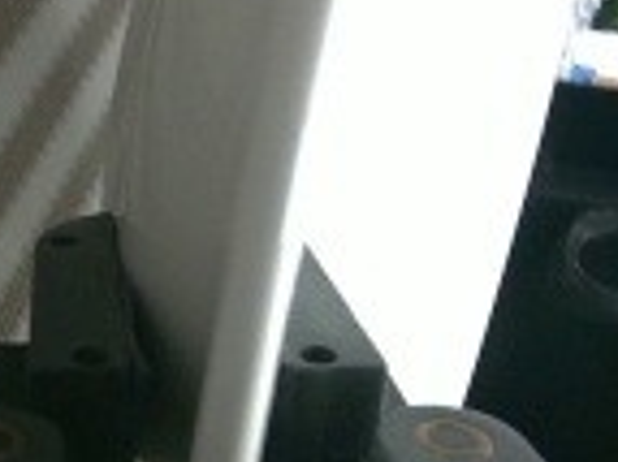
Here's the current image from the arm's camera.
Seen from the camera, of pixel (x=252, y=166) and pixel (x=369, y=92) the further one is pixel (x=369, y=92).
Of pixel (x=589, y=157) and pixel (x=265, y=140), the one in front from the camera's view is pixel (x=265, y=140).
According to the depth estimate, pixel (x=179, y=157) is 8 centimetres from the camera.
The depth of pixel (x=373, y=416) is 8 centimetres.
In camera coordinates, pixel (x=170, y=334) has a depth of 9 centimetres.
